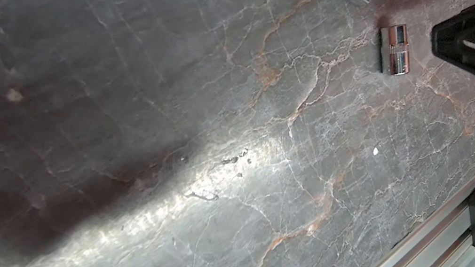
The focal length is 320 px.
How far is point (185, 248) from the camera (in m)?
0.153
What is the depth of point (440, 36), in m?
0.165
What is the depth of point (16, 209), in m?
0.117
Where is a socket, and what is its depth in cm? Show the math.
Position in the image: (395, 50)
Opposite edges: (393, 25), (396, 74)
Span in pixels = √((396 − 393)² + (74 − 25)²) = 49 px
Physical span ≈ 3.0 cm
Distance = focal length × physical span / span in pixels = 320 × 3.0 / 49 = 19.6 cm
